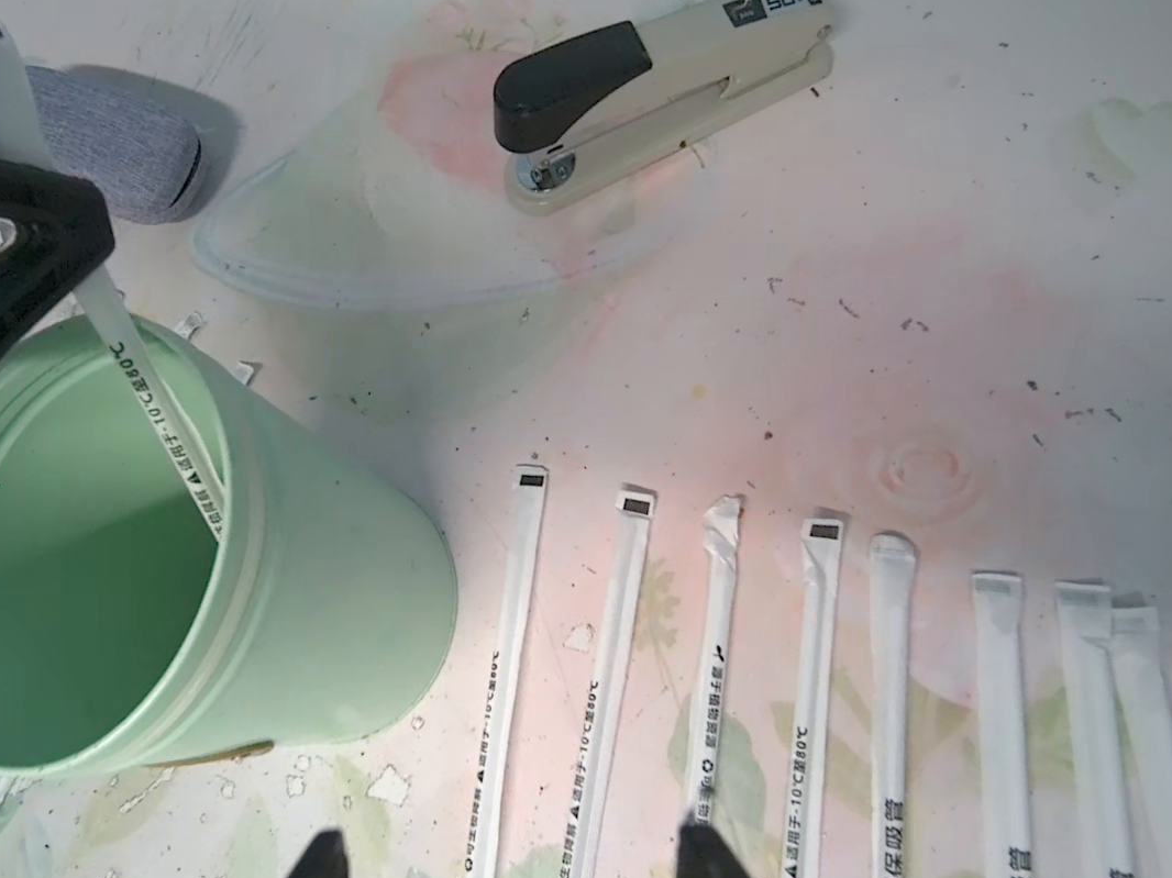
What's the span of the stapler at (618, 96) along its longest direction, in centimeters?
Roughly 14.6 centimeters.

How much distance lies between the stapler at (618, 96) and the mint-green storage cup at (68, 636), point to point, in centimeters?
Roughly 27.8 centimeters.

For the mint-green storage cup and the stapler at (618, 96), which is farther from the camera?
The stapler.

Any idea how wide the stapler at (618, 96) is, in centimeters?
Roughly 5.8 centimeters.

